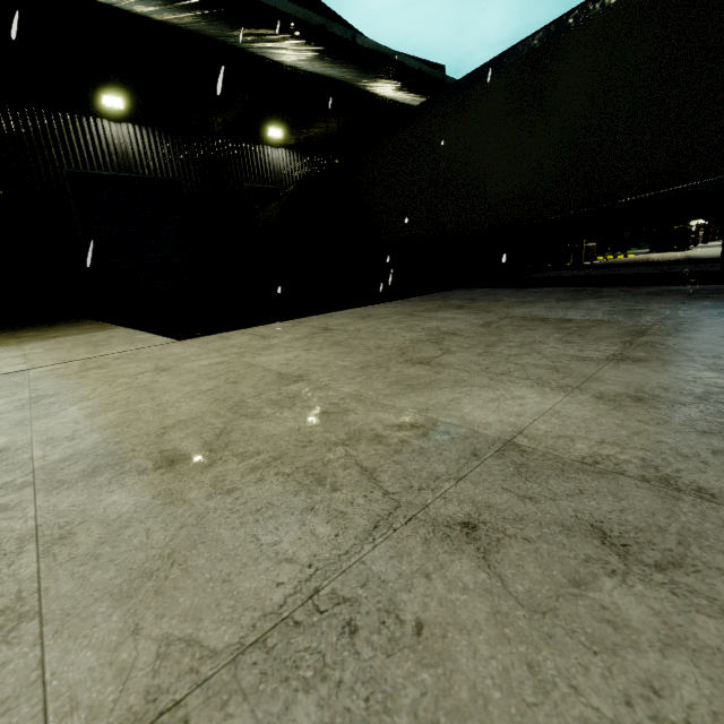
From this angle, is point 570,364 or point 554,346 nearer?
point 570,364

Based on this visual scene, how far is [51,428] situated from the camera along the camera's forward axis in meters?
1.76

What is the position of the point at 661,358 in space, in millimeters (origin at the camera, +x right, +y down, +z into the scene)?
(1658, -22, 2006)

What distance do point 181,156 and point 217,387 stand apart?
12150mm

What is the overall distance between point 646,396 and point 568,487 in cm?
85

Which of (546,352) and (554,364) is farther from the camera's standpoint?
(546,352)

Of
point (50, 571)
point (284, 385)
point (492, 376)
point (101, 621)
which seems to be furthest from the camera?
point (284, 385)

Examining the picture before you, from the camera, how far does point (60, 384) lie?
2.59 meters

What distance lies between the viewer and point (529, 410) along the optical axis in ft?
4.91

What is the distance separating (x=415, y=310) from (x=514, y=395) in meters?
3.25

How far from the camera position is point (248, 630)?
2.20ft

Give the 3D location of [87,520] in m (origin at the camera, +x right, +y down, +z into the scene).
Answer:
(-0.78, 0.45, 1.03)

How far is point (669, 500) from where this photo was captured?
2.98ft

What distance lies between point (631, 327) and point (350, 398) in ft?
7.84

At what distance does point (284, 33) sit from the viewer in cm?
796

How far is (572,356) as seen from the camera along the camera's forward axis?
2.17m

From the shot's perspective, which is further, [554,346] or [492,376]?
[554,346]

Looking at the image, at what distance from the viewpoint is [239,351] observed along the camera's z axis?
10.4 feet

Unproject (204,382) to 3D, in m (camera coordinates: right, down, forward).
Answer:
(-1.00, 0.13, 2.30)

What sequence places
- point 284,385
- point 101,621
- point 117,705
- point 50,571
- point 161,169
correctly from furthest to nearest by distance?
point 161,169, point 284,385, point 50,571, point 101,621, point 117,705

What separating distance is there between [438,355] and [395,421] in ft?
3.51

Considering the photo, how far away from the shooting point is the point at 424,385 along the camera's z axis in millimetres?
1904

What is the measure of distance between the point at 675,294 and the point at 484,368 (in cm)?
370
